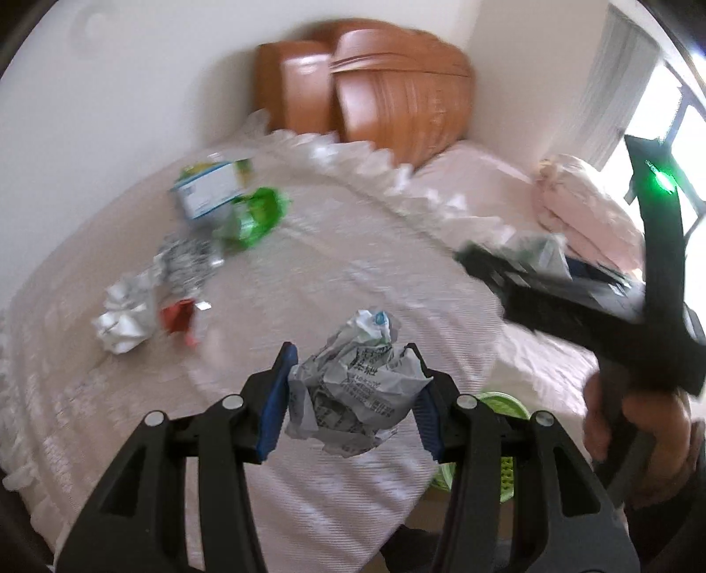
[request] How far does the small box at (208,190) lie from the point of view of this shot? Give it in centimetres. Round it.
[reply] About 24 cm
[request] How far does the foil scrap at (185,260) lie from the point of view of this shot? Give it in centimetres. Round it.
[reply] About 26 cm
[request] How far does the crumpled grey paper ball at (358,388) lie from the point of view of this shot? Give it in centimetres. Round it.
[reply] About 9 cm
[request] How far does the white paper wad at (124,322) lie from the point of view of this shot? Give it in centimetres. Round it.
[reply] About 17 cm
